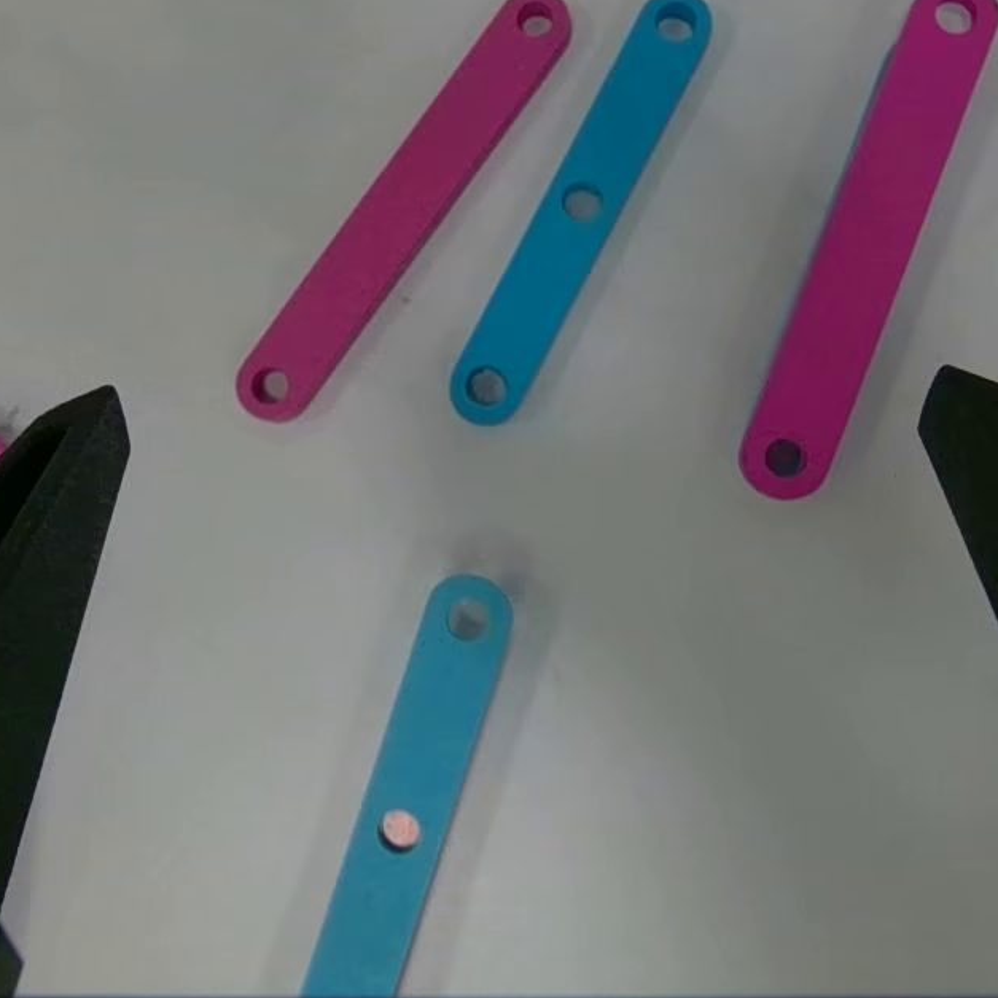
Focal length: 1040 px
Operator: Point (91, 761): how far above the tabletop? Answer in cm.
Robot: Its height is 0.0cm.
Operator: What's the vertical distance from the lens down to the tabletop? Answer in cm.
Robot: It's 24.9cm up.
